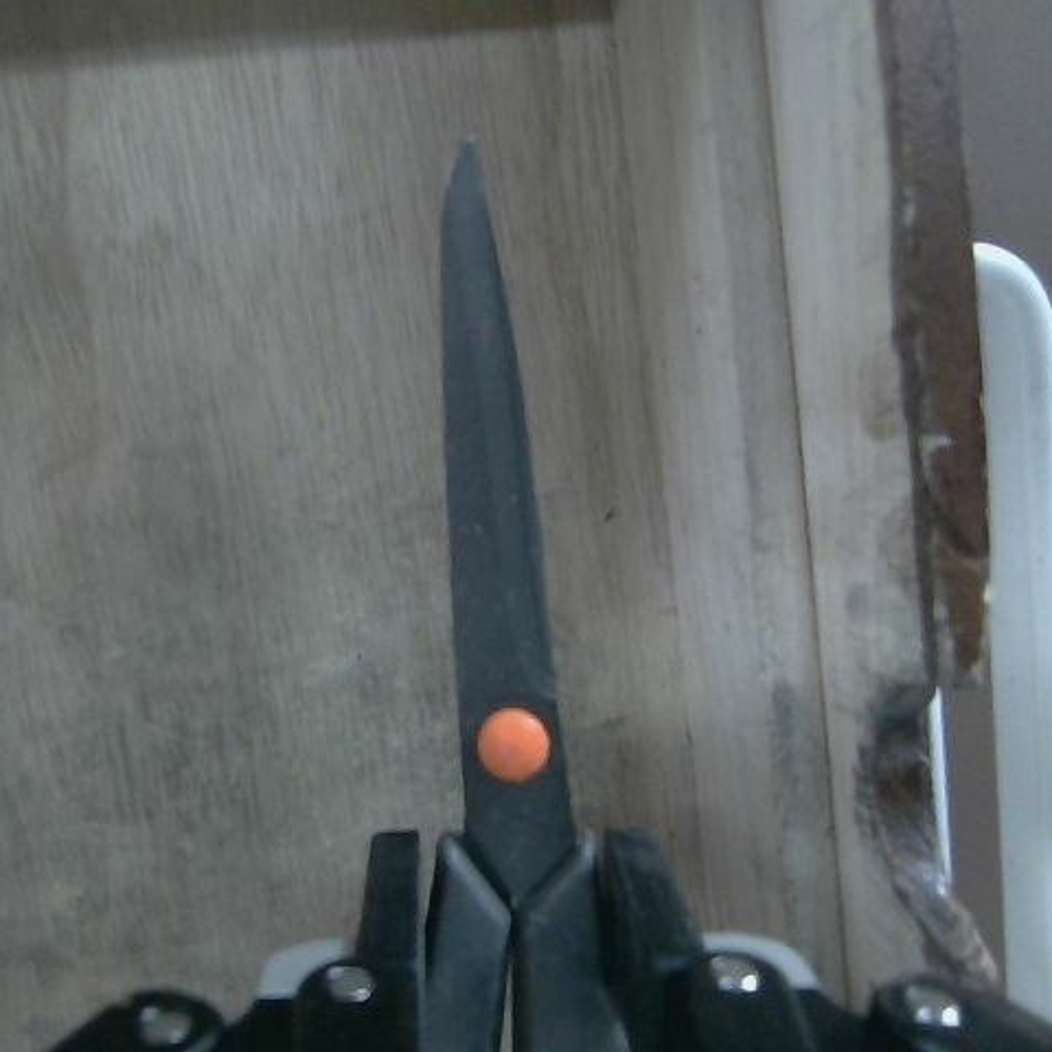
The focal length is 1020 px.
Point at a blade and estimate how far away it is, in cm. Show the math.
Position in the image: (516, 820)
Endpoints: (447, 196), (527, 895)
Apparent size = √((527 - 447)² + (895 - 196)²) = 704 px
Physical size ≈ 10.1 cm
Distance = focal length · physical size / apparent size = 1020 · 10.1 / 704 = 14.6 cm
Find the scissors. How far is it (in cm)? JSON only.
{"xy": [559, 925], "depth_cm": 14.3}
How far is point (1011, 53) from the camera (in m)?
0.301
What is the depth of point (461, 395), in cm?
14.2
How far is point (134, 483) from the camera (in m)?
0.183
